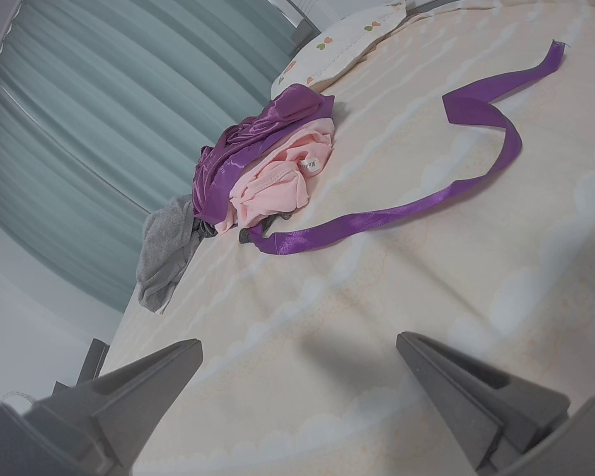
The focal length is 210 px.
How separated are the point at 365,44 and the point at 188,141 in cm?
128.2

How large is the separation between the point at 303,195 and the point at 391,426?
17.7 cm

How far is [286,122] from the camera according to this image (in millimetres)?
224

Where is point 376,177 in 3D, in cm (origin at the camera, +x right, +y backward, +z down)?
(5.8, -14.8, -4.4)

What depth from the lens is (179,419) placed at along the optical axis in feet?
0.491

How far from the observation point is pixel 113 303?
2.003 metres

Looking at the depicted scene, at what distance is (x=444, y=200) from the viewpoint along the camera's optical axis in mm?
99

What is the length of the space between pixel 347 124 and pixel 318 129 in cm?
3.9

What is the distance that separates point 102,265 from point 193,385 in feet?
7.930

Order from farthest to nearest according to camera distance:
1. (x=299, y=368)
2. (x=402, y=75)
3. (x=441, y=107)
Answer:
(x=402, y=75) → (x=441, y=107) → (x=299, y=368)

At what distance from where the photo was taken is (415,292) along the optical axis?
0.089 m

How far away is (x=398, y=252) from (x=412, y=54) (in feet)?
1.031

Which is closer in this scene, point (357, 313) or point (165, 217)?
point (357, 313)

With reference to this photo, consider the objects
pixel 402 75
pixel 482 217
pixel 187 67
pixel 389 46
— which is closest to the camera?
pixel 482 217

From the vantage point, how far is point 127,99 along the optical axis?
100.9cm

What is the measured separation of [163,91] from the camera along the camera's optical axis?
1.047 meters

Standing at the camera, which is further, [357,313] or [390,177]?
[390,177]

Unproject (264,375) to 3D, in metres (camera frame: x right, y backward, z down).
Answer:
(-0.020, -0.121, 0.087)

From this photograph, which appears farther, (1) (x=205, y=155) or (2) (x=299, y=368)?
(1) (x=205, y=155)

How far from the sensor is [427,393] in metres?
0.062

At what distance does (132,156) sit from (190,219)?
4.453 ft

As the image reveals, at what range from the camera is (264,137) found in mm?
245

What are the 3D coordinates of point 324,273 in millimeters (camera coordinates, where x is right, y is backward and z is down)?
(18, -137, 23)
